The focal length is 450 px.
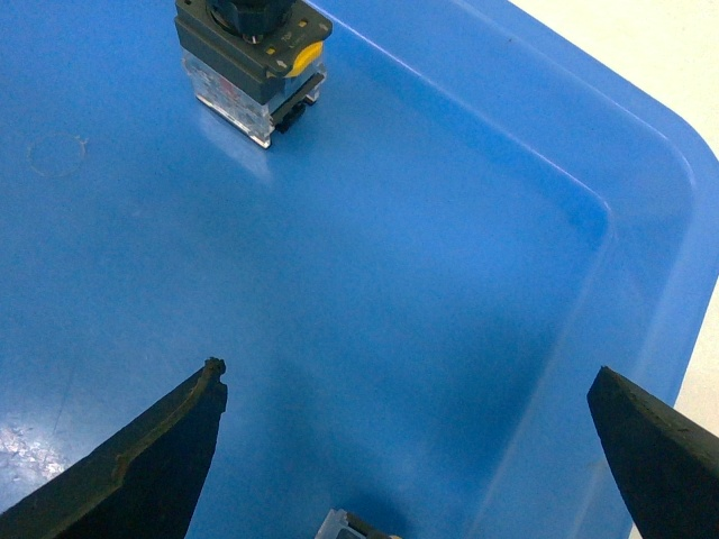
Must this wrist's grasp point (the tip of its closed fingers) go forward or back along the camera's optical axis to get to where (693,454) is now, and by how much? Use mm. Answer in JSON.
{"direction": "back", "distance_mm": 27}

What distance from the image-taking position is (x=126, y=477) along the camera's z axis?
2.60 inches

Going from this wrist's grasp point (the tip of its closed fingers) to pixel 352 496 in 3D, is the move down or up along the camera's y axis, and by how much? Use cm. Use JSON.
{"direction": "down", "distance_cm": 3.8}

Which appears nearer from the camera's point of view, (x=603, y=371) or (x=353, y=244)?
(x=603, y=371)

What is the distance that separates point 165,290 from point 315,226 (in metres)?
0.05

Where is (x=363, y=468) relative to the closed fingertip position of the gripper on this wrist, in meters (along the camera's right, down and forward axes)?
(-0.010, 0.032, 0.031)

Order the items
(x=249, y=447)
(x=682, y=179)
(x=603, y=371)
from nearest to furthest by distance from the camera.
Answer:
(x=603, y=371) → (x=249, y=447) → (x=682, y=179)

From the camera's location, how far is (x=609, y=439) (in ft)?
0.31

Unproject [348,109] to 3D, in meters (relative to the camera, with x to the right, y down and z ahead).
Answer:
(-0.007, -0.064, 0.168)

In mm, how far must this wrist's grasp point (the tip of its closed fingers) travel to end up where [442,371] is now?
47

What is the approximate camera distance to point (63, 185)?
0.14m

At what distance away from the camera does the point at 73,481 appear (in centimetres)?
6.6

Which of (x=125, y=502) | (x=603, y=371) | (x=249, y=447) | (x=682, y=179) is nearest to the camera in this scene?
(x=125, y=502)

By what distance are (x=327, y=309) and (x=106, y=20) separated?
13.2 centimetres

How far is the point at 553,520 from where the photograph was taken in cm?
11.8

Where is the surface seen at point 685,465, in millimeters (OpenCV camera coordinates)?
(53, 30, 75)

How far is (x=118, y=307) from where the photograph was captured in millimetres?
134

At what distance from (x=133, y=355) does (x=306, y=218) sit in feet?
0.22

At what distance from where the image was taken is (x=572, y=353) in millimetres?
150

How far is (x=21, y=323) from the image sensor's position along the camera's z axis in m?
0.13

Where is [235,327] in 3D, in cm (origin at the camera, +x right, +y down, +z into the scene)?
(-4.0, 1.4, 13.8)

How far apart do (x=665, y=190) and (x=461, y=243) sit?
0.240 feet

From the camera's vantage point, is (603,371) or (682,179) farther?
(682,179)

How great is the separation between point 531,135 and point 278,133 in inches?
3.77

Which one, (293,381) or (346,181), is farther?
(346,181)

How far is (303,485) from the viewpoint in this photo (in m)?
0.13

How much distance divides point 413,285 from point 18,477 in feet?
0.40
